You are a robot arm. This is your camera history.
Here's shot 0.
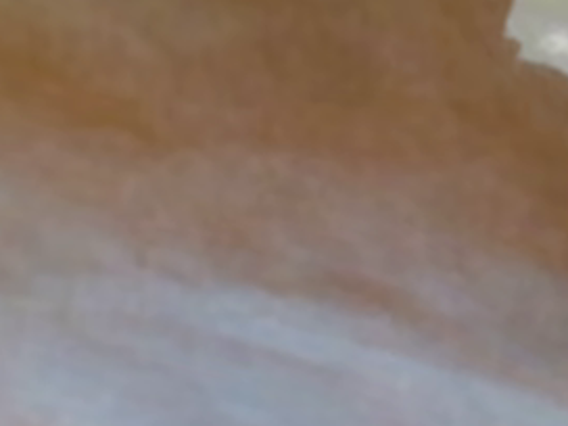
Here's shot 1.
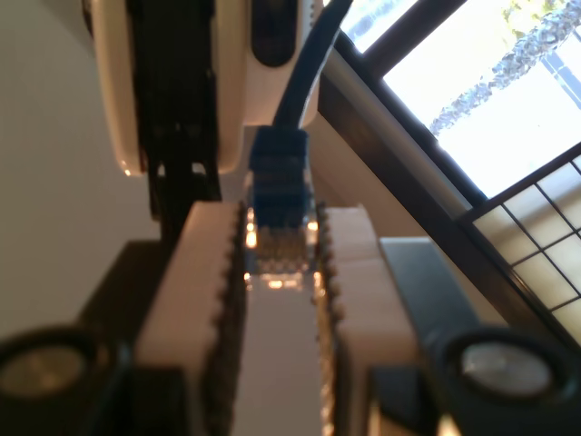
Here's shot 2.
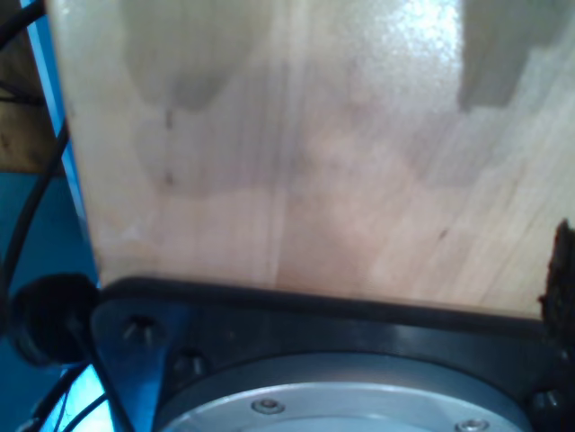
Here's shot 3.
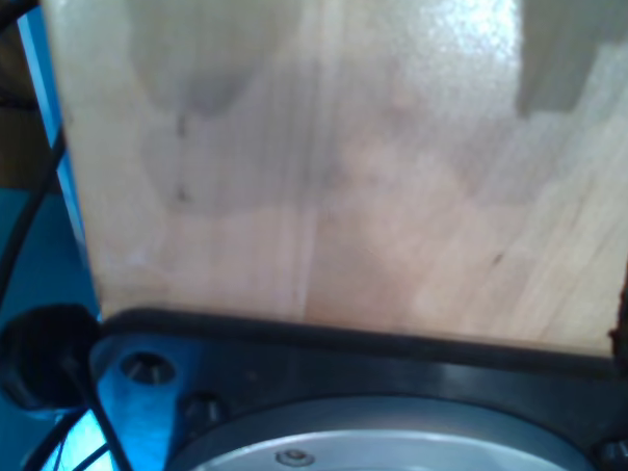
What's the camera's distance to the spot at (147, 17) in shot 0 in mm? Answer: approx. 153 mm
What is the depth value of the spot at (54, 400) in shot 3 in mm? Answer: approx. 144 mm
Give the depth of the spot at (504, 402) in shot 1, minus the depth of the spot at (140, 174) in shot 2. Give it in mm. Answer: -44 mm
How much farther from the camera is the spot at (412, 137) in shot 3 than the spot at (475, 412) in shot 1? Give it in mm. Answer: 35 mm
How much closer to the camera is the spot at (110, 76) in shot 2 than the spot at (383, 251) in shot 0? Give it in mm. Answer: 69 mm
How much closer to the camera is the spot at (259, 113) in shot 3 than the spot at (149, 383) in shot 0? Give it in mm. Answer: 93 mm
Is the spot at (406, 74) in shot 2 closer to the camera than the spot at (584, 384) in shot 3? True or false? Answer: true
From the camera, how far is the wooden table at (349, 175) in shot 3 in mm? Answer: approx. 109 mm
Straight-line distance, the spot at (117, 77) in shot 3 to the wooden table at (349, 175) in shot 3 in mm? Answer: approx. 40 mm
